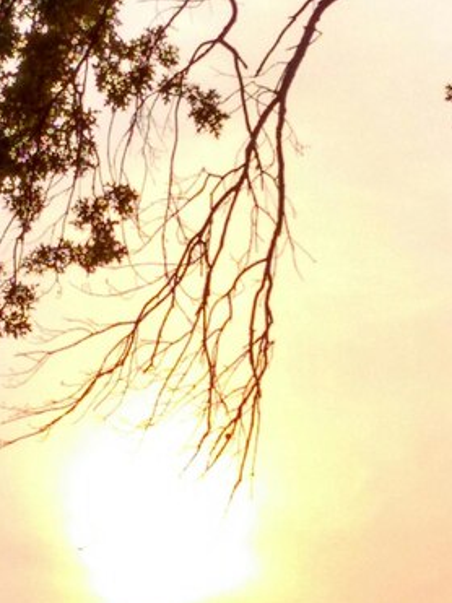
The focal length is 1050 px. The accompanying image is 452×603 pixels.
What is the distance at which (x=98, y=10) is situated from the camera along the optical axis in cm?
1090

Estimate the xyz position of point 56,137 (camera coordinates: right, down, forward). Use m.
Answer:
(-1.63, -1.58, 10.11)

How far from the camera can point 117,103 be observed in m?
11.3

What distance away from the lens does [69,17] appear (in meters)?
9.97

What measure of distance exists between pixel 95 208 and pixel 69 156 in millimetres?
1213

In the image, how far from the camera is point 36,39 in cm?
1021

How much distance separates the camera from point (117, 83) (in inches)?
450

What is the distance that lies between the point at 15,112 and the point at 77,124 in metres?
2.13

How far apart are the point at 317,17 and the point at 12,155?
458 cm

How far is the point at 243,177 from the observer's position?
21.8 ft

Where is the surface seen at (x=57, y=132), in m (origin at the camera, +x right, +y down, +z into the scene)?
(-1.63, -1.63, 10.17)

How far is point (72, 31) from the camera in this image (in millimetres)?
10243

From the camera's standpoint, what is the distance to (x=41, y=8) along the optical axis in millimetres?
10109

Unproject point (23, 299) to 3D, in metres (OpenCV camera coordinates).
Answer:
(-2.14, -0.02, 11.10)

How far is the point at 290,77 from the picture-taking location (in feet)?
22.1
